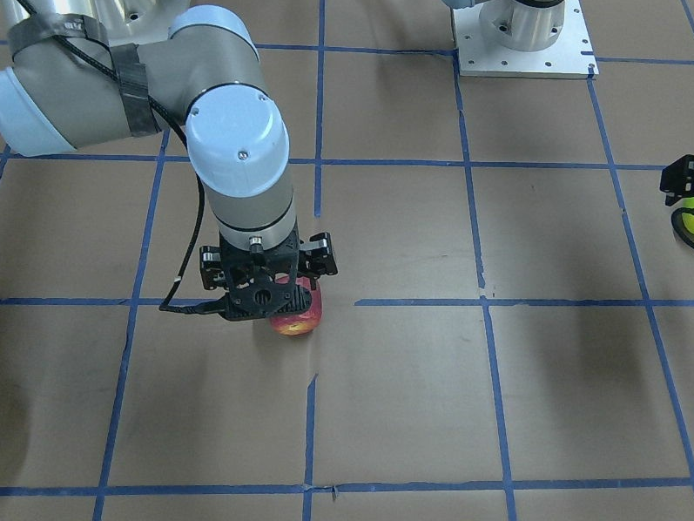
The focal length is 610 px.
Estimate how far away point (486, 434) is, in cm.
77.5
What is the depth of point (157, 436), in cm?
75.5
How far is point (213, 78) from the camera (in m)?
0.508
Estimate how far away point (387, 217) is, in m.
0.931
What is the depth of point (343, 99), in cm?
103.7
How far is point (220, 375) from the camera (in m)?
0.798
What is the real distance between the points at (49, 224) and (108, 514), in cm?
41.9
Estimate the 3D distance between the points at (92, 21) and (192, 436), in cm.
50.3
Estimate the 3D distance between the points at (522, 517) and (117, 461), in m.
0.497
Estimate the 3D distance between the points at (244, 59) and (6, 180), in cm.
60.4
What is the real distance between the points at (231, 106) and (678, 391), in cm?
70.5
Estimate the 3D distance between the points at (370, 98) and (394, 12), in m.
0.210
